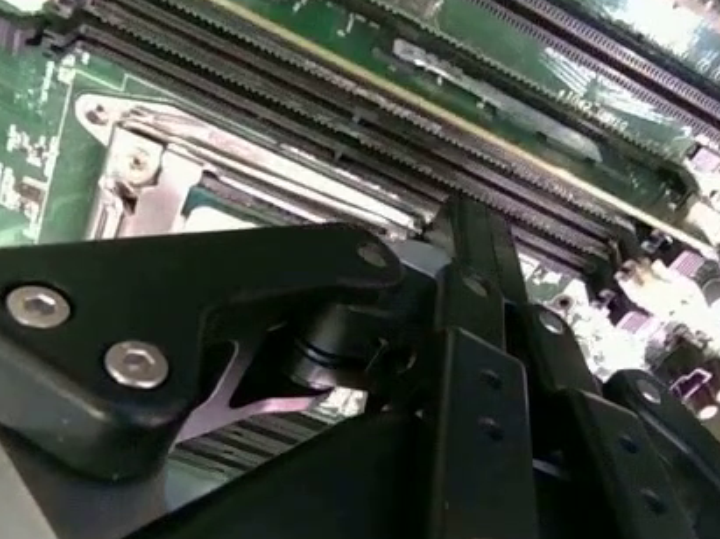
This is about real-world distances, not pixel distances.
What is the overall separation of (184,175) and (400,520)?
0.376ft

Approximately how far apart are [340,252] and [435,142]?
58mm

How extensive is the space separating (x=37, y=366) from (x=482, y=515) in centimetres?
4.7

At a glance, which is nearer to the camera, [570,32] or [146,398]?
[146,398]

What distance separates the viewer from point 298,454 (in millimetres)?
78

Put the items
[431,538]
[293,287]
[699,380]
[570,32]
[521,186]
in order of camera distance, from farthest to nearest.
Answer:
1. [699,380]
2. [521,186]
3. [570,32]
4. [293,287]
5. [431,538]

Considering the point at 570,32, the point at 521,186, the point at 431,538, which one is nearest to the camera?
the point at 431,538

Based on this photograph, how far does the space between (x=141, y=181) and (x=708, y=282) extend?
0.482 feet

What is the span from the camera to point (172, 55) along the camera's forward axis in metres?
0.156

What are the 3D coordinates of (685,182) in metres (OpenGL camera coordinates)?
(0.074, 0.020, -0.151)

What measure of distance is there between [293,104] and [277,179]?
20 millimetres

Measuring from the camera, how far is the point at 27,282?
0.260 ft

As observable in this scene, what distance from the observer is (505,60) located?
14.9 centimetres

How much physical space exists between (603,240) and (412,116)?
57 mm

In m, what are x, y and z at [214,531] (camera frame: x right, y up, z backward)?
(-0.013, -0.024, -0.065)

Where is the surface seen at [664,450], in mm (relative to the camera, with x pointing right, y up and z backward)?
(49, -29, -108)

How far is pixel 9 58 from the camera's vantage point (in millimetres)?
162

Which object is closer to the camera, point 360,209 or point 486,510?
point 486,510

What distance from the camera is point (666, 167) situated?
0.511 ft

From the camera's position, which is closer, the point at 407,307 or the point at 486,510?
the point at 486,510

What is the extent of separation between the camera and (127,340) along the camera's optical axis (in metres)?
0.078

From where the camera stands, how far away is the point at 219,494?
0.230 feet

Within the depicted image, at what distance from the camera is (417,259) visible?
12.8 centimetres
